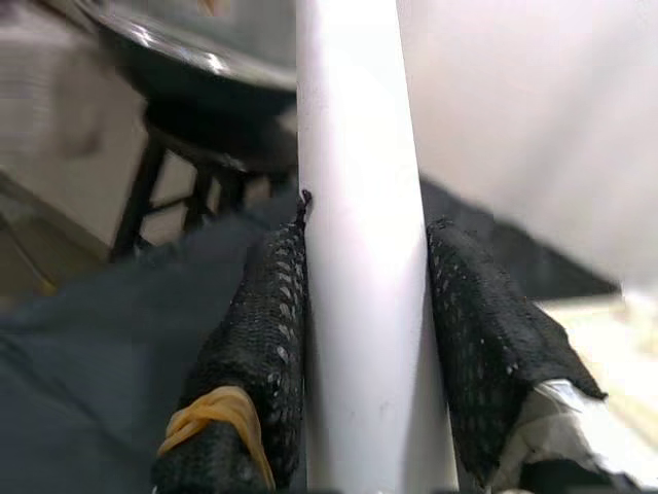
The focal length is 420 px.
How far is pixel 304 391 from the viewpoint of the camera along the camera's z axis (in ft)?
0.256

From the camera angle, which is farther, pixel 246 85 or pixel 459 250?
pixel 246 85

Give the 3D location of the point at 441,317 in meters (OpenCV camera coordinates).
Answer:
(0.020, 0.014, 0.075)

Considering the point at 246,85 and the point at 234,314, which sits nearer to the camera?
the point at 234,314

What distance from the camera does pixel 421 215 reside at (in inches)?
3.60

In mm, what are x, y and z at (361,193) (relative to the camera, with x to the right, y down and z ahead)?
(6, -9, 86)

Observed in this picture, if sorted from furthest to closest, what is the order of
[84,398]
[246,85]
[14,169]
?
[14,169], [246,85], [84,398]

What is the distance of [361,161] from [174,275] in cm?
24.4

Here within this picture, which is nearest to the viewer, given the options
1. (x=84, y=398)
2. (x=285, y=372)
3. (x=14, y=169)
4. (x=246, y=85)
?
(x=285, y=372)

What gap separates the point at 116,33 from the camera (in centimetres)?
46.0

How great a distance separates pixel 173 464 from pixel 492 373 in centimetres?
4.6

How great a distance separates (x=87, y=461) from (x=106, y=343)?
6.8 cm

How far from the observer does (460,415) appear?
0.212ft

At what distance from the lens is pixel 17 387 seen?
0.194 meters

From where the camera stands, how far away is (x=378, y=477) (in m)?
0.067

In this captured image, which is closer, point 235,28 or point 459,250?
point 459,250

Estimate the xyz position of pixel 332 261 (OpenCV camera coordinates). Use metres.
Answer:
(0.000, 0.005, 0.082)

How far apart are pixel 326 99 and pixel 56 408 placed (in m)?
0.196

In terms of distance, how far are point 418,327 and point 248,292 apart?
32 millimetres

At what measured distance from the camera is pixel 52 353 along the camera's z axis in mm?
215

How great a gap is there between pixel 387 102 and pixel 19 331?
0.231m

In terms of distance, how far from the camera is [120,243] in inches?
28.01

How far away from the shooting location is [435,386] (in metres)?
0.074
